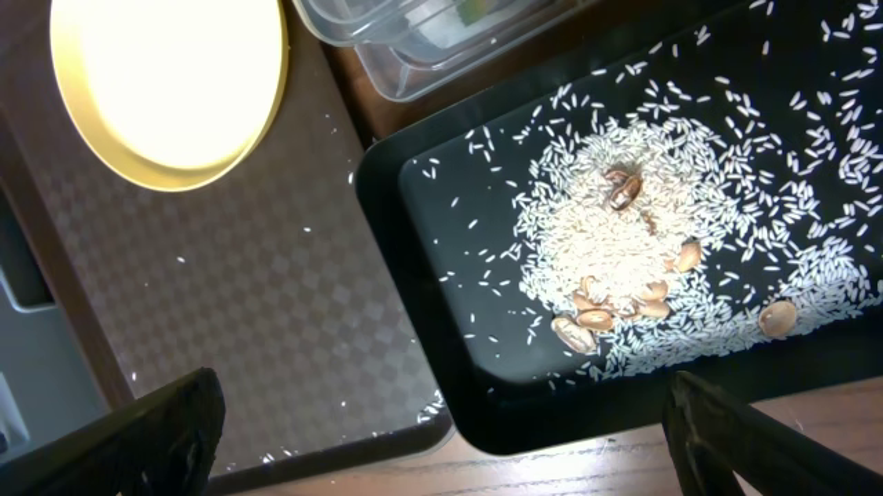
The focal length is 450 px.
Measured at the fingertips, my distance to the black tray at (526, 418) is 19.8 cm.
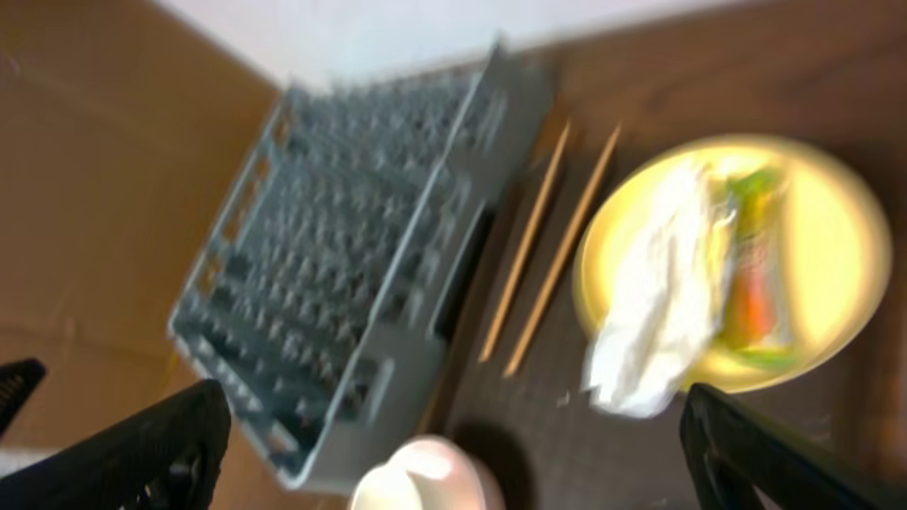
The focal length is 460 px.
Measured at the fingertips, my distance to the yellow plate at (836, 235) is 30.9 cm.
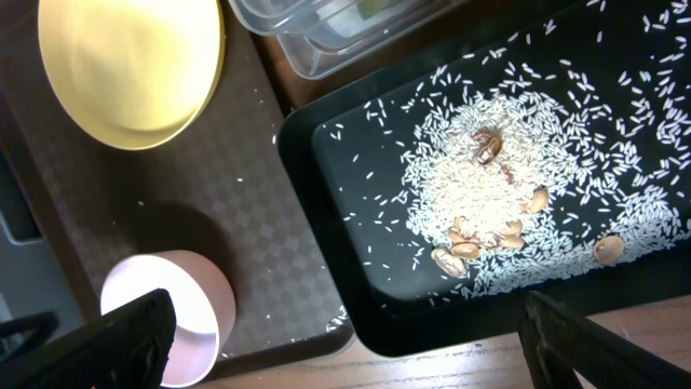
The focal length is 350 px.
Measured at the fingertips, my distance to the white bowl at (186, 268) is 24.7 cm.
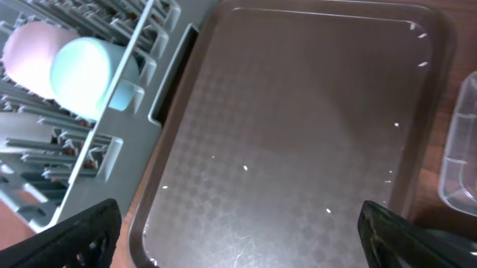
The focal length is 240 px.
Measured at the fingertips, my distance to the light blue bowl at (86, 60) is 31.5 cm.
